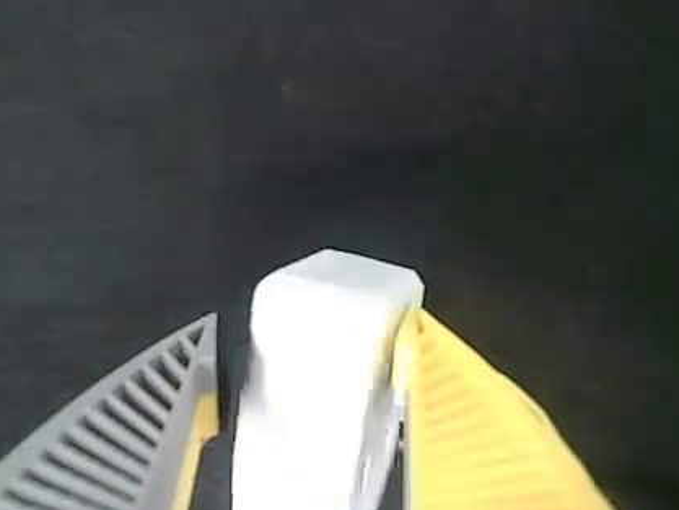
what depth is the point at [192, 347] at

115 millimeters

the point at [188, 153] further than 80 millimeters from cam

Yes

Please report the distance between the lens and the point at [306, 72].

128 millimeters

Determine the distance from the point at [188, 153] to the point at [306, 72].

26 millimeters

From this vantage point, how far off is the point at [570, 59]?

130 millimeters

